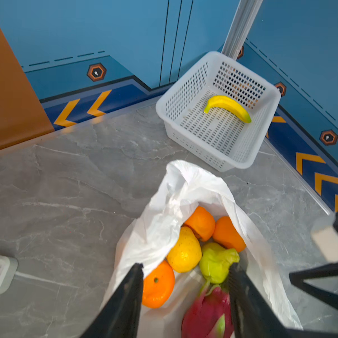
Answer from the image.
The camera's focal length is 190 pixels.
the point at column 66, row 315 depth (centimetres) = 34.8
the pink-and-green dragon fruit near column 207, row 311 range from camera (centimetres) = 31.1
the point at column 321, row 190 distance to camera (centimetres) = 57.7
the point at column 47, row 179 camera depth (centimetres) = 44.9
the pink-and-green dragon fruit near column 207, row 311 to the point at column 322, row 92 straight line (centimetres) = 56.7
viewer distance to the point at column 57, row 271 (centimetres) = 37.4
the point at column 322, row 92 range from camera (centimetres) = 47.2
